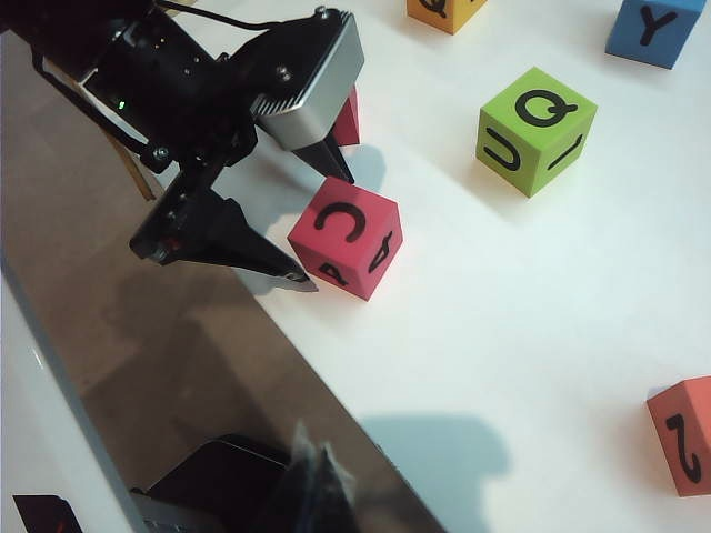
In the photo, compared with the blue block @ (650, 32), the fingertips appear lower.
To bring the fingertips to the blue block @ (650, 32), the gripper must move 21.0cm to the right, 3.4cm up and 34.0cm forward.
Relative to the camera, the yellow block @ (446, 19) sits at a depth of 42.0cm.
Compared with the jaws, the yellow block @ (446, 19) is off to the right.
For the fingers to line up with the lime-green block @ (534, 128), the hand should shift 11.1cm to the right.
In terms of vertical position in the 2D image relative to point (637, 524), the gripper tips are further up.
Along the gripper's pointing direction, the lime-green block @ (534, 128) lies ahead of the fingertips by 25.2cm.
